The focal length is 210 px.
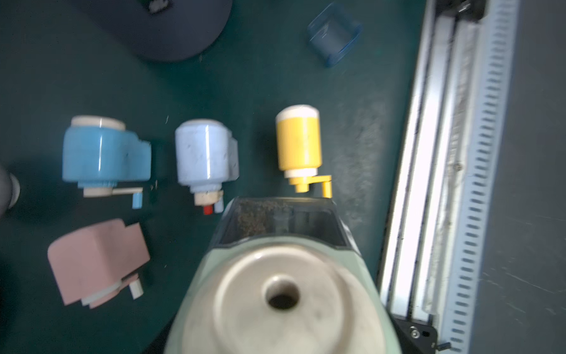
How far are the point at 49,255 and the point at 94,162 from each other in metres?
0.098

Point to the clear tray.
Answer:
(282,221)

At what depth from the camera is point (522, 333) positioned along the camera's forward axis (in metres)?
0.297

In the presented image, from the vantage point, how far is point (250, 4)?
0.303 meters

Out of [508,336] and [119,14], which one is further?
[508,336]

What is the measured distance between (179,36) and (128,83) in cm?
11.4

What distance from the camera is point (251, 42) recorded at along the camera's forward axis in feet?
0.991

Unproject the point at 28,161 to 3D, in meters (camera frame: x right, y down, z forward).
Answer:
(-0.362, -0.021, 0.295)

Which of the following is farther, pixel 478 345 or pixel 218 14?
pixel 478 345

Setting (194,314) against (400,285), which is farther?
(400,285)

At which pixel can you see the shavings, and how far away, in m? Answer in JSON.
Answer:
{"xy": [253, 219], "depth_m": 0.086}

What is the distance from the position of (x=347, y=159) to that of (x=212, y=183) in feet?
0.612

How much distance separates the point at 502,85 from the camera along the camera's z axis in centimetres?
30.4

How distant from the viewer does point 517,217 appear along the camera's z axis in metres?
0.300

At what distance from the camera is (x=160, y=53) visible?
0.902 ft

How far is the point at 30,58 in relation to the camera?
29.8 centimetres

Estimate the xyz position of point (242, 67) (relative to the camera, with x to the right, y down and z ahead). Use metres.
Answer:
(-0.058, -0.149, 0.301)

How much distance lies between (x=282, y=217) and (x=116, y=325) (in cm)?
34.9

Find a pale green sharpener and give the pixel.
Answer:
(282,298)

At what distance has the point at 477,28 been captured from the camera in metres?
0.306
